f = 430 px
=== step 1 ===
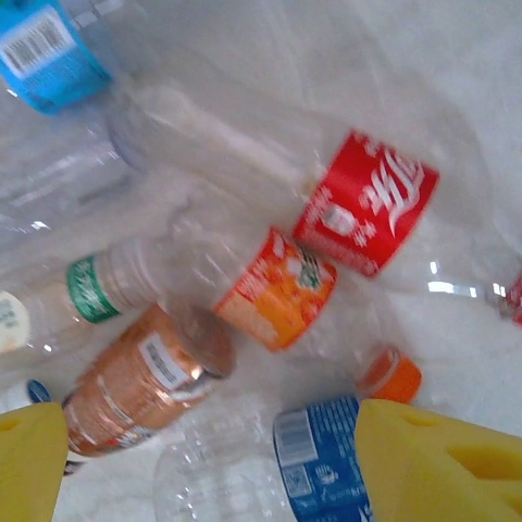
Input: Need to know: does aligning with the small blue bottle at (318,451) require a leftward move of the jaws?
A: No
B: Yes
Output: A
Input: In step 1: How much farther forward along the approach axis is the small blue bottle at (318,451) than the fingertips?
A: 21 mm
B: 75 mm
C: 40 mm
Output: B
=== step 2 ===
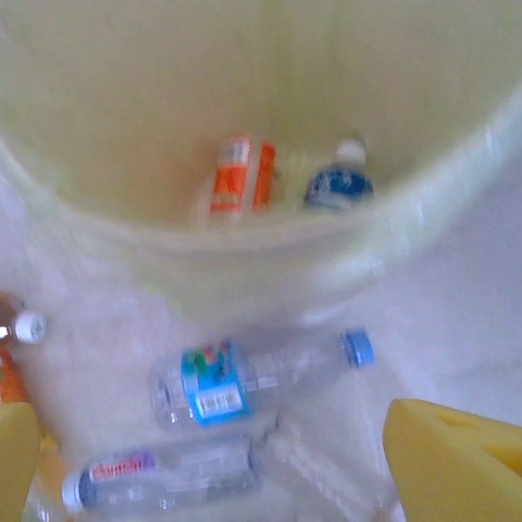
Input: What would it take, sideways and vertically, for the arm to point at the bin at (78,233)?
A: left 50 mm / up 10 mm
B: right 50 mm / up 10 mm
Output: A
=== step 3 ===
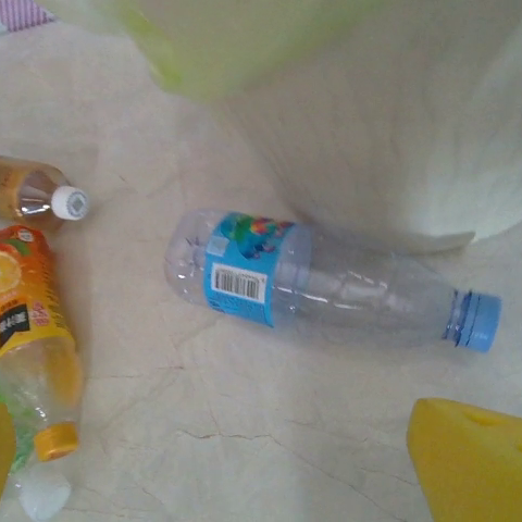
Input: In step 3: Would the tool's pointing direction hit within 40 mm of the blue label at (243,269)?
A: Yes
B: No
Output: B
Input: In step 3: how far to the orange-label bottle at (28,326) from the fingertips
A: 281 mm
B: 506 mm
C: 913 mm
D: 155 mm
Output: A
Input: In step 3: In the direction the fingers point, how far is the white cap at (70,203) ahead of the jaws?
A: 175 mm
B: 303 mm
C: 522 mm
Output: B
